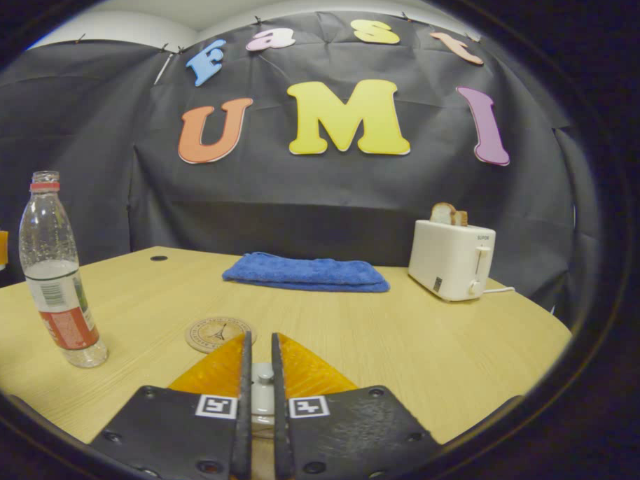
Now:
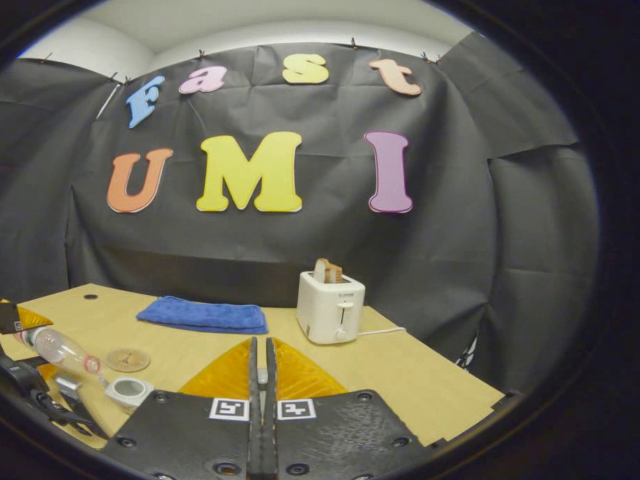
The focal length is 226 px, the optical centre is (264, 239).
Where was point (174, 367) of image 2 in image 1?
[294, 337]
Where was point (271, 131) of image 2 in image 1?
[362, 79]
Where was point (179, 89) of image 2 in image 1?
[246, 47]
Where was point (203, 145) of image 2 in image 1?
[289, 90]
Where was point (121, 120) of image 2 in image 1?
[184, 82]
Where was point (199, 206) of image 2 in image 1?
[292, 150]
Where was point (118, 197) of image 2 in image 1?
[192, 149]
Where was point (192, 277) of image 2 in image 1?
[287, 230]
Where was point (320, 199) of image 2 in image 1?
[427, 144]
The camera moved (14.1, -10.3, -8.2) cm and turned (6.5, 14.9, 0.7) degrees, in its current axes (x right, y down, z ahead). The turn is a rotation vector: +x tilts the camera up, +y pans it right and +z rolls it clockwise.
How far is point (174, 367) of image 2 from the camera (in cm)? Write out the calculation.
In image 1: (294, 337)
Lens distortion: too large to triangulate
Depth ≈ 33.9 cm
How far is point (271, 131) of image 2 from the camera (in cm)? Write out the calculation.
In image 1: (362, 79)
Lens distortion: too large to triangulate
Depth ≈ 72.5 cm
